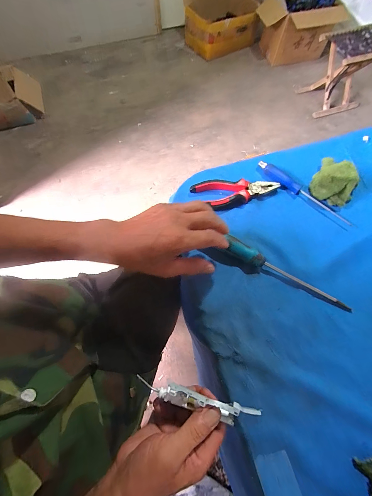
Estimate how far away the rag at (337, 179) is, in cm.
38.4
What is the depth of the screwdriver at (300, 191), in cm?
39.7
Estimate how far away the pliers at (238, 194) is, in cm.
39.5
